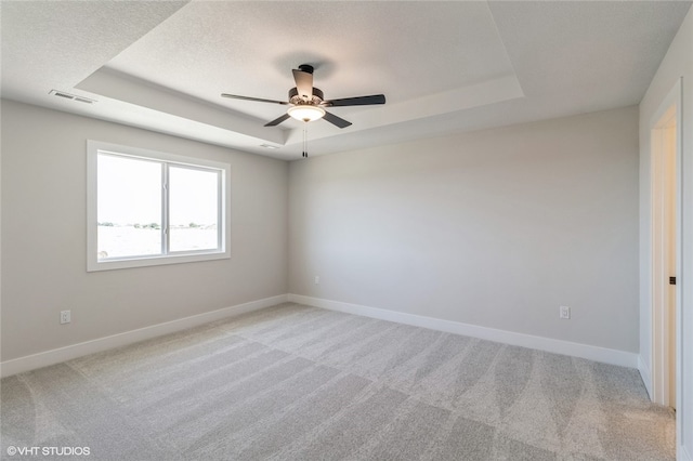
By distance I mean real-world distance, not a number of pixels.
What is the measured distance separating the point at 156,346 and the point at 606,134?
5242mm

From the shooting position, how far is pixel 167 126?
3.58m

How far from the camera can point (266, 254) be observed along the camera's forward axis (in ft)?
17.3

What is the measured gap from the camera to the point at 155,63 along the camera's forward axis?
2580 mm

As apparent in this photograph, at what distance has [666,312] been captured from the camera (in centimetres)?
231

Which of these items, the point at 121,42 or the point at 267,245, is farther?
the point at 267,245

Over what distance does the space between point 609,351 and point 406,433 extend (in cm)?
242

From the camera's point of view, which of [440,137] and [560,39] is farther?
[440,137]

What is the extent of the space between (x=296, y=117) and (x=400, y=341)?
270cm

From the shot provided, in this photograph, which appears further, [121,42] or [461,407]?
[461,407]

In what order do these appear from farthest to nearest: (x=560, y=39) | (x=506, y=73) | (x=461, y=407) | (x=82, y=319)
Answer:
(x=82, y=319) → (x=506, y=73) → (x=461, y=407) → (x=560, y=39)

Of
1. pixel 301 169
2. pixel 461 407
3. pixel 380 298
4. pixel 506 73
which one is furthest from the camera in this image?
pixel 301 169

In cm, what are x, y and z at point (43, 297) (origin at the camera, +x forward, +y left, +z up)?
(303, 298, -65)

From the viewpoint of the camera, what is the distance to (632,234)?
9.64 ft

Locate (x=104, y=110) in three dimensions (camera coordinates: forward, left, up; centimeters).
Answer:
(311, 245, 121)

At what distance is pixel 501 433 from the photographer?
2006 millimetres

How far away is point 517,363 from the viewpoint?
3033 mm

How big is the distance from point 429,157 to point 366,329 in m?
2.42

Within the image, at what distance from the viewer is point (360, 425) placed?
82.1 inches

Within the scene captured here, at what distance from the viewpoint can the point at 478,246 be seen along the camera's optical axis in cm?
375

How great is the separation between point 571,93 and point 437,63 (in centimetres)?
120

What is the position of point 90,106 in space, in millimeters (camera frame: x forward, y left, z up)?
(2992, 2489, 1205)

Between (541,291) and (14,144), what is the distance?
5.43 m
